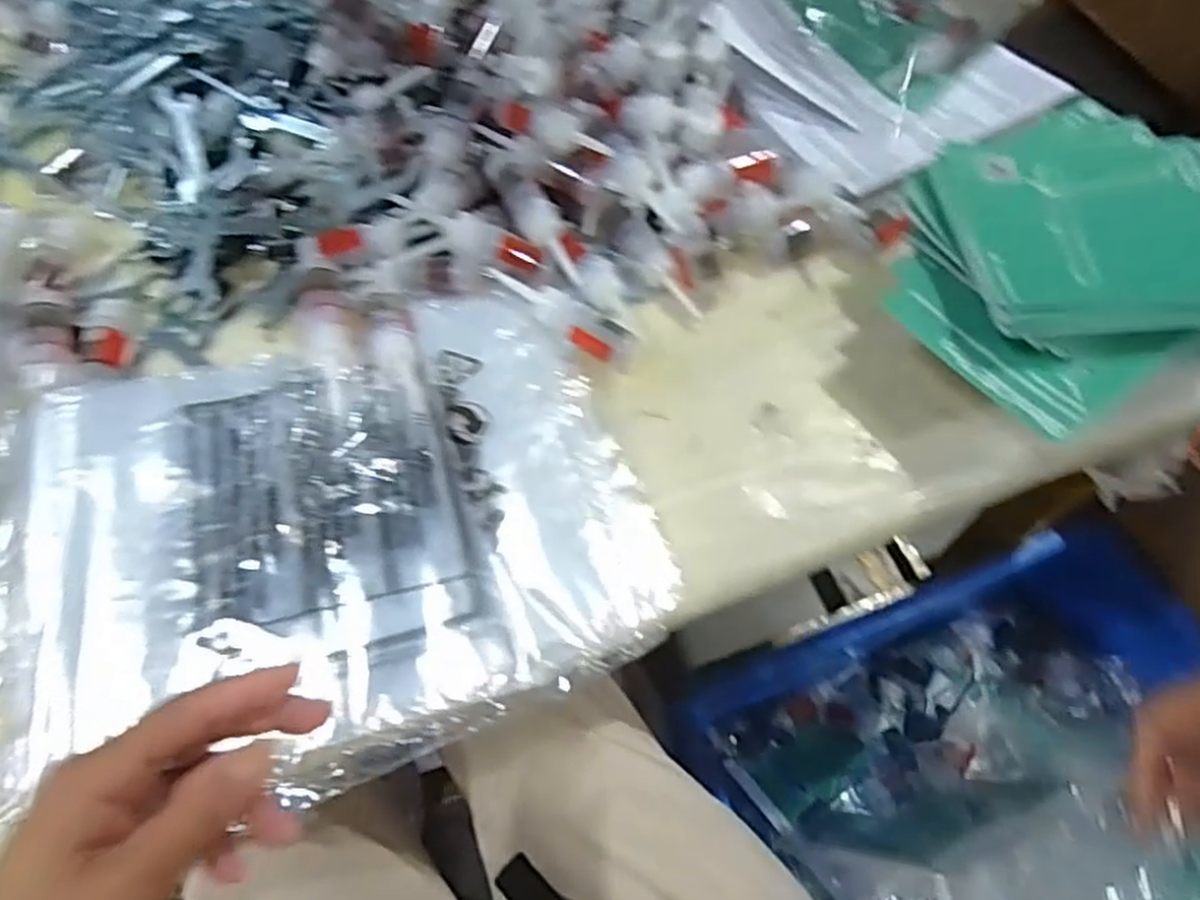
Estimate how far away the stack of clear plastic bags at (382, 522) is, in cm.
43.5
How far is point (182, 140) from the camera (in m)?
0.554
